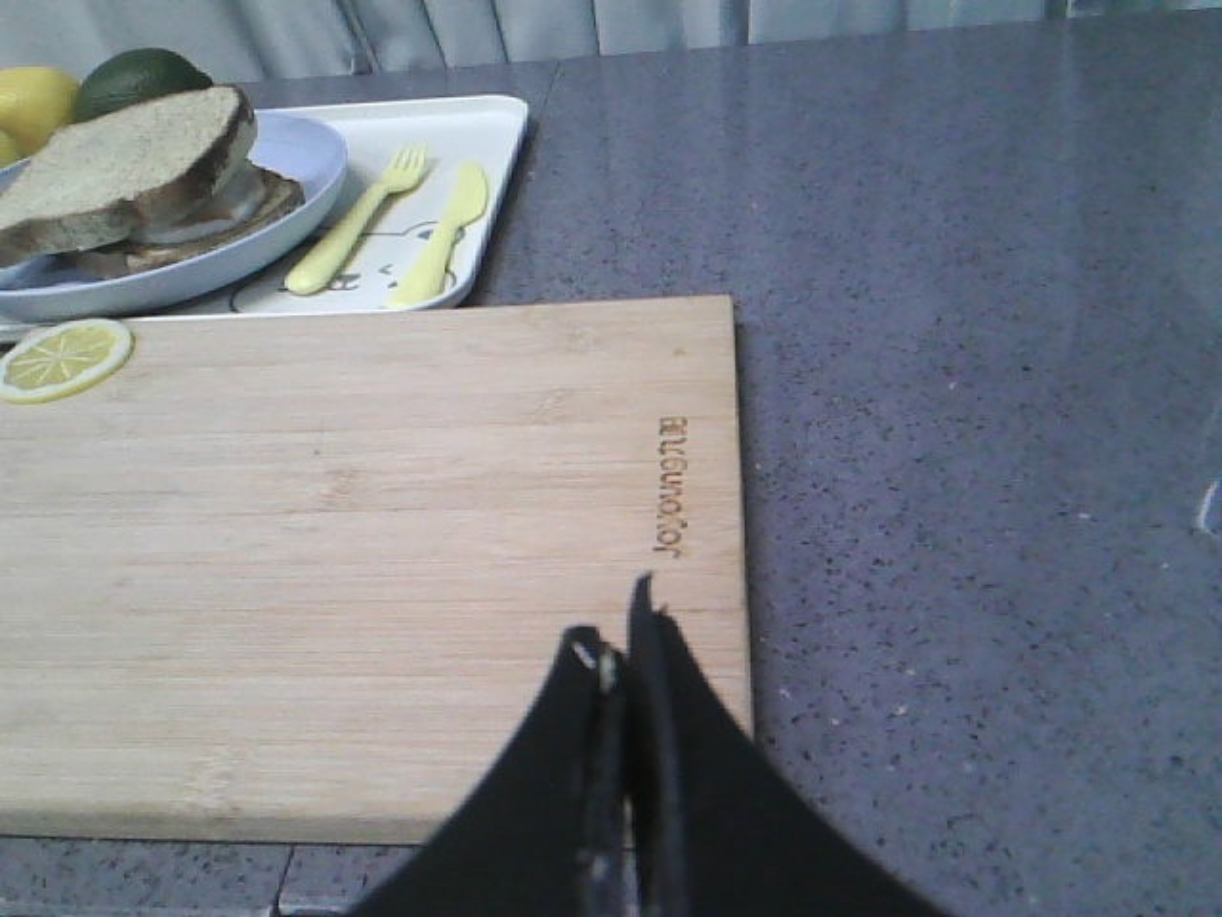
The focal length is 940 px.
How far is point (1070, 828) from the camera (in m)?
0.239
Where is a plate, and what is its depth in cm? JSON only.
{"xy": [298, 148], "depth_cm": 58.9}
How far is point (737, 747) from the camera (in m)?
0.083
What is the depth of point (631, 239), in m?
0.497
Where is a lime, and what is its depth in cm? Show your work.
Location: (142, 75)
Edge pixels: (78, 93), (190, 62)
Apparent size = √((190 - 78)² + (93 - 62)²) = 116 px
Physical size ≈ 7.2 cm
Distance = focal length · physical size / apparent size = 940 · 7.2 / 116 = 58.3 cm
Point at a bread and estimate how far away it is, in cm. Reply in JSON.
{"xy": [121, 172], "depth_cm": 46.4}
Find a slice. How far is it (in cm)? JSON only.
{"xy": [58, 362], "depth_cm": 41.4}
